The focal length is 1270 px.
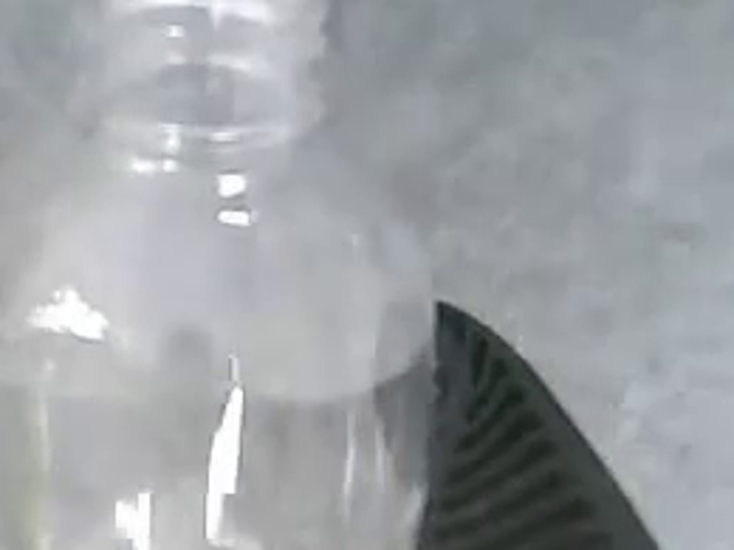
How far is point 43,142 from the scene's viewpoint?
18.4 cm

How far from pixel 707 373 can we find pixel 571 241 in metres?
0.037

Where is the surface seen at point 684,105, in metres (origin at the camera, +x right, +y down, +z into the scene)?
(0.050, -0.027, 0.206)

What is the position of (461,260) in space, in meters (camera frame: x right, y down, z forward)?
(0.015, -0.002, 0.208)

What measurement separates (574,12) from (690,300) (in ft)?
0.181

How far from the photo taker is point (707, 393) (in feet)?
0.752

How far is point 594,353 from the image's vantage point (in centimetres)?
22.1

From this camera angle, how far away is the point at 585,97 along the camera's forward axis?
202 millimetres

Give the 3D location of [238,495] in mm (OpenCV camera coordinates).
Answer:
(-13, 22, 130)

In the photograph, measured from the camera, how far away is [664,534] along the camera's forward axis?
0.238 metres

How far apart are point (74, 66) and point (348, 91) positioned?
4.2 cm

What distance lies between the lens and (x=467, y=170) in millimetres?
202

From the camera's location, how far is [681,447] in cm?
23.2

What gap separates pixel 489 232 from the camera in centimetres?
20.8

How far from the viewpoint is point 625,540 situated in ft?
0.330
